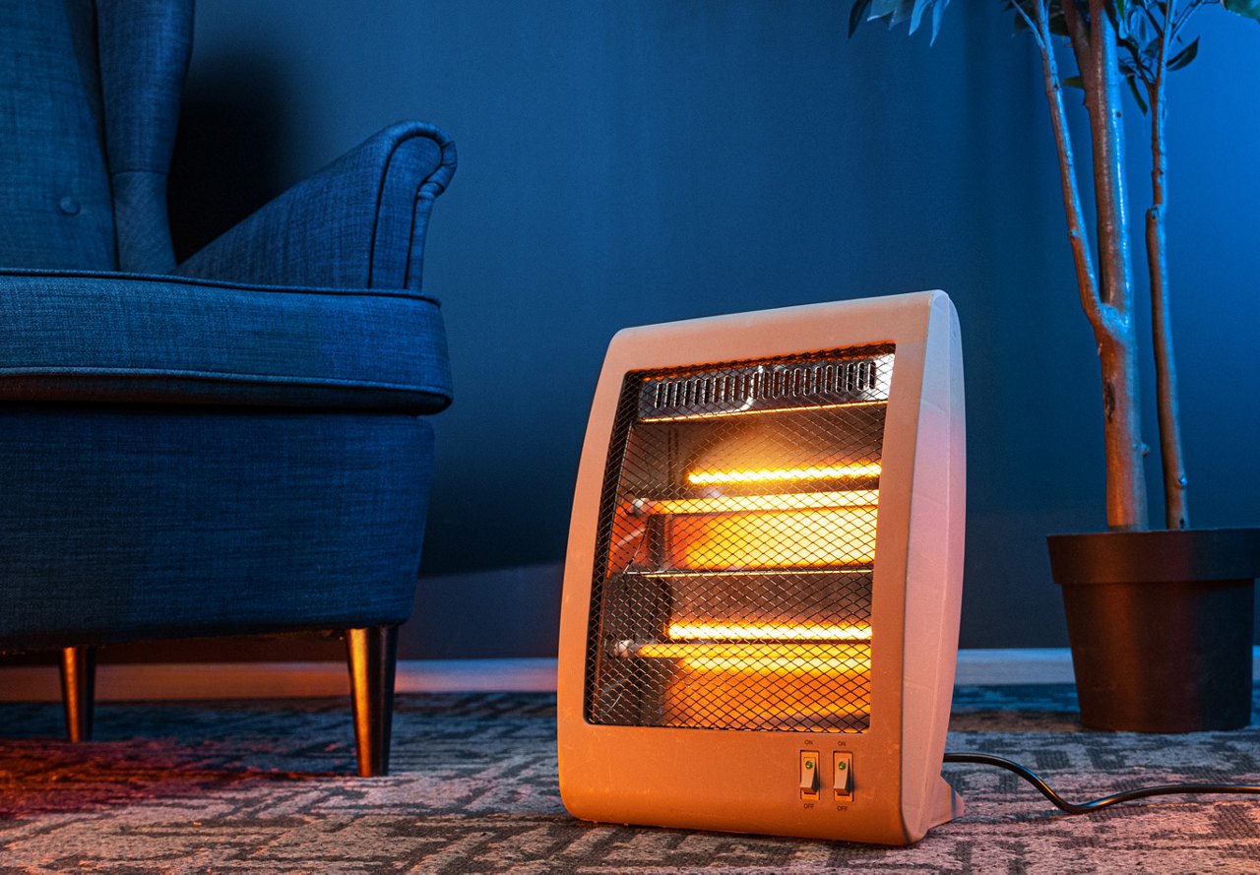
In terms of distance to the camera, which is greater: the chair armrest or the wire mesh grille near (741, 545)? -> The chair armrest
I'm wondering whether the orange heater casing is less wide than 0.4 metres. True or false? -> True
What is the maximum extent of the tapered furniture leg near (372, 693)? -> ~0.12 metres
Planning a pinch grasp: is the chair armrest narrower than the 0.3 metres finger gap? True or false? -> True
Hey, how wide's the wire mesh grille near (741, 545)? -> ~0.19 metres
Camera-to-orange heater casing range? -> ~1.29 metres
